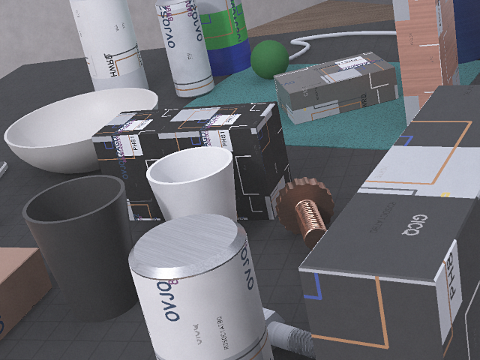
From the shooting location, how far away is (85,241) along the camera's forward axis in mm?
560

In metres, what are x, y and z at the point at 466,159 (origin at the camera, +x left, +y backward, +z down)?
(-0.111, -0.383, -0.010)

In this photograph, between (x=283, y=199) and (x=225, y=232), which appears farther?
(x=283, y=199)

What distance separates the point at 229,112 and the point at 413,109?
0.210 metres

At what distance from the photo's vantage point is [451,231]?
1.064 ft

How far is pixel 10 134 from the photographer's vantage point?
2.972 ft

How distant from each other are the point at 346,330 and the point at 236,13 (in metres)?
0.834

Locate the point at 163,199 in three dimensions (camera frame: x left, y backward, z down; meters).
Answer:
(0.060, -0.619, 0.015)

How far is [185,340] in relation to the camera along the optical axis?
416 millimetres

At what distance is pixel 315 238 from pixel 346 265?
0.283 meters

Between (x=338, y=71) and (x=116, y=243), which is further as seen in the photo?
(x=338, y=71)

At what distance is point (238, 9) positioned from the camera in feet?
3.633

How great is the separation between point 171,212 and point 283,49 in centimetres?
47.9

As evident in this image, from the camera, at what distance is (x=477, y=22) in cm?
94.7

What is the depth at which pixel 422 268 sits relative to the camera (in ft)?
0.997

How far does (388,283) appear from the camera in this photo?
30.5 centimetres

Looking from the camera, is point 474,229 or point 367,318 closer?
point 367,318
